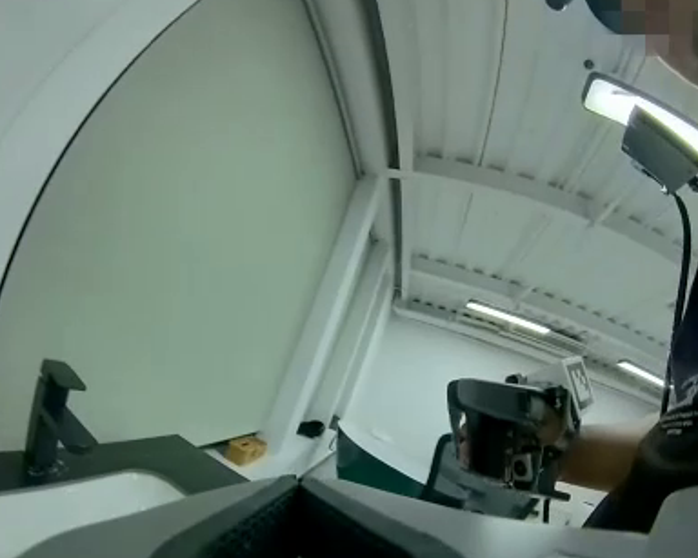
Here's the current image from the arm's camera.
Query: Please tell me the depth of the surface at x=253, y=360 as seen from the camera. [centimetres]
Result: 121.5cm
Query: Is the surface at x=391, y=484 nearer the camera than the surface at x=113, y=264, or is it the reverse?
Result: the surface at x=113, y=264
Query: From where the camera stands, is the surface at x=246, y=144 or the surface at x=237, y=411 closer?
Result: the surface at x=246, y=144
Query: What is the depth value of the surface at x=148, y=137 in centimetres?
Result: 54.2cm
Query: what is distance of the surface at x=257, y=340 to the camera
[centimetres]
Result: 121.5cm
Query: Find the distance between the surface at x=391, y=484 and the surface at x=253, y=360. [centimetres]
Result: 150.0cm
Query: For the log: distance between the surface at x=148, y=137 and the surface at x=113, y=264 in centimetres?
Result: 32.2cm
